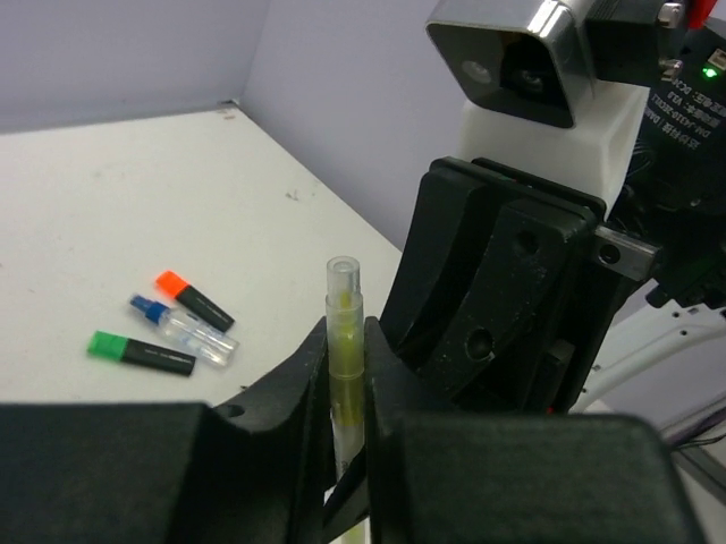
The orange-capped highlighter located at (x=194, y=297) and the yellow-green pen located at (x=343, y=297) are 470 millimeters apart.
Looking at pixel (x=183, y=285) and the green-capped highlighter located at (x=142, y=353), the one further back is pixel (x=183, y=285).
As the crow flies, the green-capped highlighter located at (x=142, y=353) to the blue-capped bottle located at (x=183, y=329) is 49 millimeters.
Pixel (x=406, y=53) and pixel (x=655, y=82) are 712 millimeters apart.
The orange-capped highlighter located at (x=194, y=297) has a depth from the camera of 537 millimeters.
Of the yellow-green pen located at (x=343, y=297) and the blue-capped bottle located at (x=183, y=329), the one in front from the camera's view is the yellow-green pen.
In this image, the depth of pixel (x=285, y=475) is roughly 64 millimeters.
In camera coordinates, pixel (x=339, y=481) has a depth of 137 millimeters.
